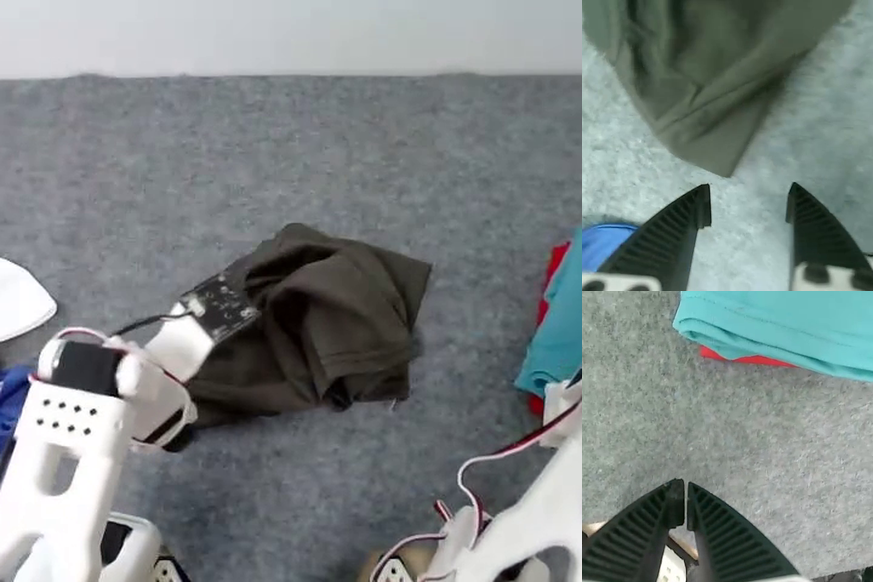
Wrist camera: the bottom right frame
In this photo, of the surface at (x=590, y=382) and the teal shirt at pixel (x=801, y=324), the one closer to the camera is the teal shirt at pixel (x=801, y=324).
The camera's distance to the surface at (x=585, y=528) comes out to 237mm.
Ranking the surface at (x=731, y=471) and the surface at (x=843, y=319) by depth, the farther comes out as the surface at (x=731, y=471).
